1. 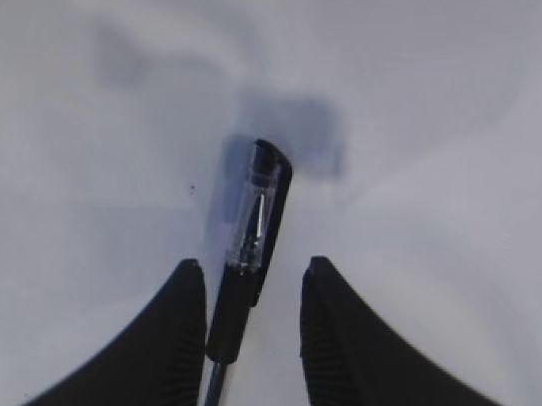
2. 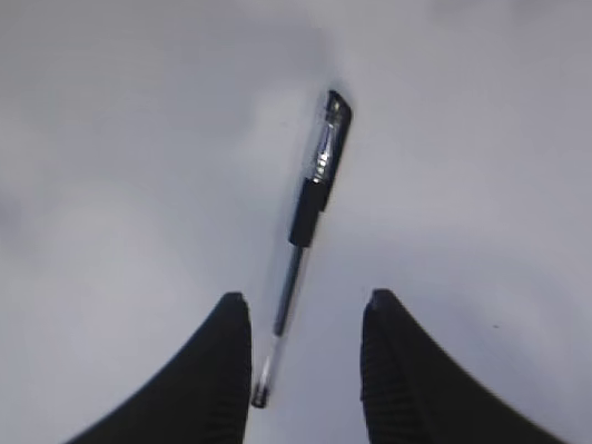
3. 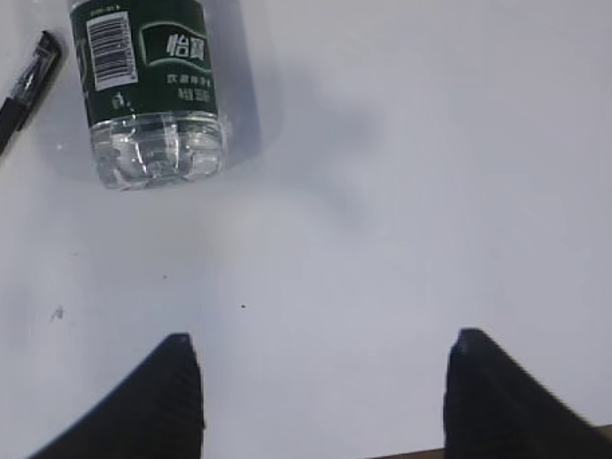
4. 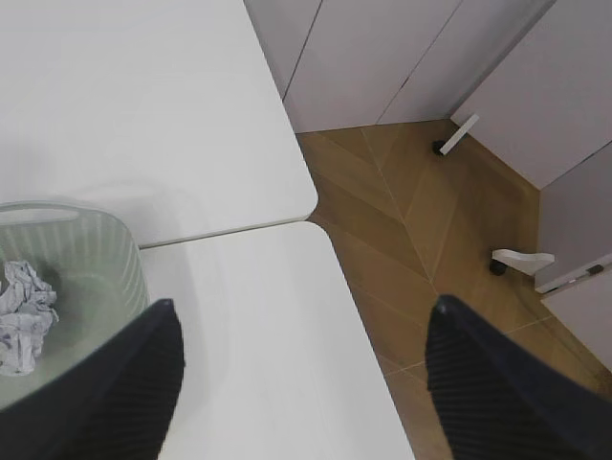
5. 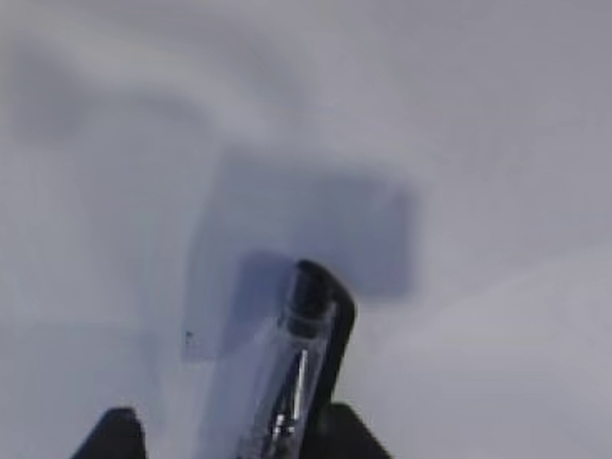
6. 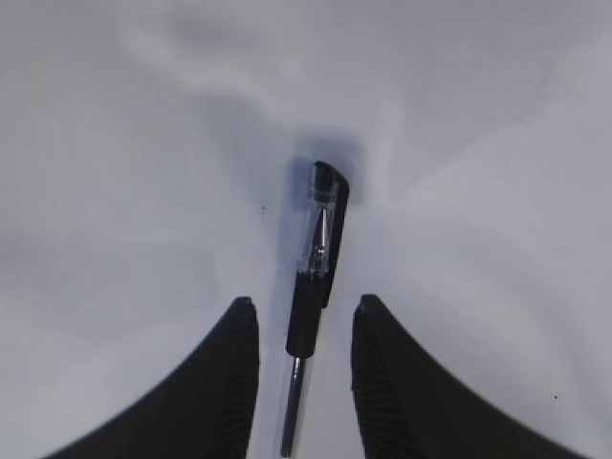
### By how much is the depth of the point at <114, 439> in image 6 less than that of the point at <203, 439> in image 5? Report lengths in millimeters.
82 mm

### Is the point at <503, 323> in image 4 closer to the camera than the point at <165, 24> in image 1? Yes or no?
no

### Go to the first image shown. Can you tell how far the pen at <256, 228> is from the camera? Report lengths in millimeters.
137 mm

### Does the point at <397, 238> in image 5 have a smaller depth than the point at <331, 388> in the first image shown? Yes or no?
no

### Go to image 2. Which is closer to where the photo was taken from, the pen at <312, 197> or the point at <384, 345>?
the point at <384, 345>

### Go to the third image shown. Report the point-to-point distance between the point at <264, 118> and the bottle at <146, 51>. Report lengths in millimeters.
78 mm

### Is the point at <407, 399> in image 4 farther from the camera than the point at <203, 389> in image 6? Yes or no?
yes

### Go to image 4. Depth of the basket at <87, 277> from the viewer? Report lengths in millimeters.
426 mm

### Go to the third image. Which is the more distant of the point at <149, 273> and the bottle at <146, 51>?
the point at <149, 273>

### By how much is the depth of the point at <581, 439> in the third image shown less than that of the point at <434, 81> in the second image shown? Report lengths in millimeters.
145 mm

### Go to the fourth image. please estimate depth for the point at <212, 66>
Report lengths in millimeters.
597 mm

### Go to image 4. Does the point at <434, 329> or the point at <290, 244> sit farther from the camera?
the point at <290, 244>

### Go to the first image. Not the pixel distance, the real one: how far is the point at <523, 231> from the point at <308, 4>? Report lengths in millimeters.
99 mm

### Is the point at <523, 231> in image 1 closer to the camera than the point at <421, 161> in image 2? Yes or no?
yes

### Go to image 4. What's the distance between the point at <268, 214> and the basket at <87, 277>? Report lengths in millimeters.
190 mm

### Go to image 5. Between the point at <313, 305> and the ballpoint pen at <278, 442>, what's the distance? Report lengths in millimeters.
25 mm

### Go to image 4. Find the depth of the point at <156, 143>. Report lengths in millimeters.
520 mm

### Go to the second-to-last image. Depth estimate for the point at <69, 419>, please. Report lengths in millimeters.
140 mm

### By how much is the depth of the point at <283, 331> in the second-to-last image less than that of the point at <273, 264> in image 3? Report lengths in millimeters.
214 mm

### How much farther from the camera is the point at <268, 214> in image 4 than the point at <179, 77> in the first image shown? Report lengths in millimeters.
394 mm

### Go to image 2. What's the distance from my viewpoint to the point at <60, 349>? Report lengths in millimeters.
269 mm

